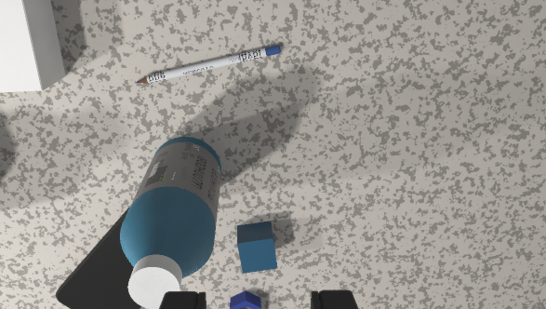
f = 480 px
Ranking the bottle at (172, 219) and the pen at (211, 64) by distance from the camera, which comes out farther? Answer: the pen
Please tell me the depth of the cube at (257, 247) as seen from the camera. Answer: 44.3 cm
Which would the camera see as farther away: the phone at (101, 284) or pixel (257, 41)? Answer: the phone at (101, 284)
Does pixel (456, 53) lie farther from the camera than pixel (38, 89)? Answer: yes
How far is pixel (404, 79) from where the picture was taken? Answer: 42.9 cm
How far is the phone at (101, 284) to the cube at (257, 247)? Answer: 16.6 cm
